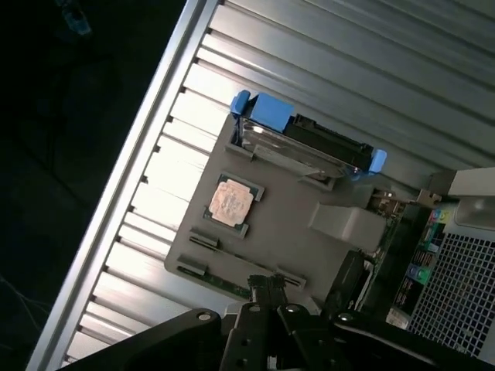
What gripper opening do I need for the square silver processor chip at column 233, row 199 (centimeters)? Approximately 4.3 cm.
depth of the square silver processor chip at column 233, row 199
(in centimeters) Approximately 34.9 cm.
